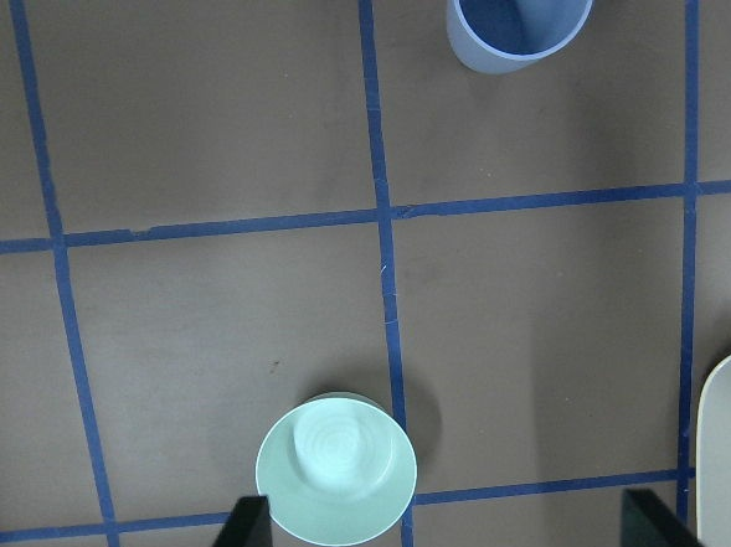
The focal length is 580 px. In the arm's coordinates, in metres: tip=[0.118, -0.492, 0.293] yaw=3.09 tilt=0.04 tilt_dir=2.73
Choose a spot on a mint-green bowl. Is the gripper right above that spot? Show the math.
Mint-green bowl: at (335, 462)
Where the gripper would land: (400, 324)
Offset right in the picture ≈ -0.055 m
Offset up in the picture ≈ -0.113 m
Picture right, in the arm's axes = (cos(yaw), sin(yaw)) = (cos(3.09), sin(3.09)) = (-0.999, 0.052)
Picture up, in the arm's axes = (-sin(yaw), cos(yaw)) = (-0.052, -0.999)
Move = offset right × picture right + offset up × picture up = -0.055 × (-0.999, 0.052) + (-0.113) × (-0.052, -0.999) = (0.061, 0.110) m
Goal = tip + move = (0.118, -0.492) + (0.061, 0.110) = (0.179, -0.382) m
Distance to move = √(0.061² + 0.110²) = 0.126 m
Lined up (within 0.02 m)? 0.126 ≥ 0.02, so no
